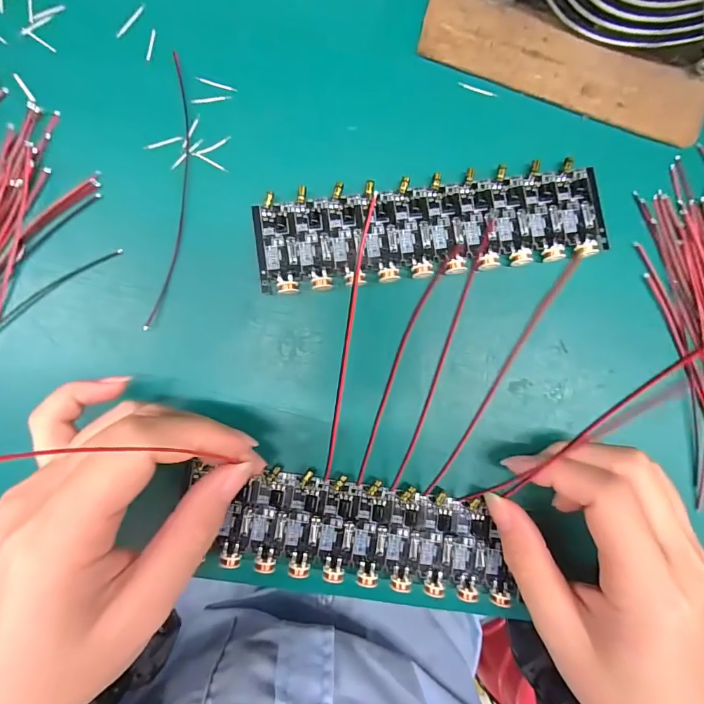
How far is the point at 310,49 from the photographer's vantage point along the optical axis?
0.193 meters

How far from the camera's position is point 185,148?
0.190 metres

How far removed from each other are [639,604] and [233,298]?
203 mm

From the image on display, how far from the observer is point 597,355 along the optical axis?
0.653 feet

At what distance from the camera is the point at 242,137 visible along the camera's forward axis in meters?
0.191

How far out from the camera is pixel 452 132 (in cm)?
19.7

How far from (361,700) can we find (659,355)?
0.226 metres

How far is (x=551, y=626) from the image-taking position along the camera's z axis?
164mm

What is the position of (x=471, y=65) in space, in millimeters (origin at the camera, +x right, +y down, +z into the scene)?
(58, -138, 194)

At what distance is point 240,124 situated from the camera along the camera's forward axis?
0.627ft

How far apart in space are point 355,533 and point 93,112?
0.233 metres

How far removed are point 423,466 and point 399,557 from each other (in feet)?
0.142

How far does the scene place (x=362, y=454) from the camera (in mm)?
194

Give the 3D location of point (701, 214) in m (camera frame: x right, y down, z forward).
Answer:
(0.172, -0.068, 0.198)

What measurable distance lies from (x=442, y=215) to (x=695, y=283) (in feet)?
0.425

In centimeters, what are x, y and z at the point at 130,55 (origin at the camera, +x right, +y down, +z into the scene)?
(-10.4, -14.0, 19.0)

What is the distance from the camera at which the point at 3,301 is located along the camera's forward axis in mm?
188
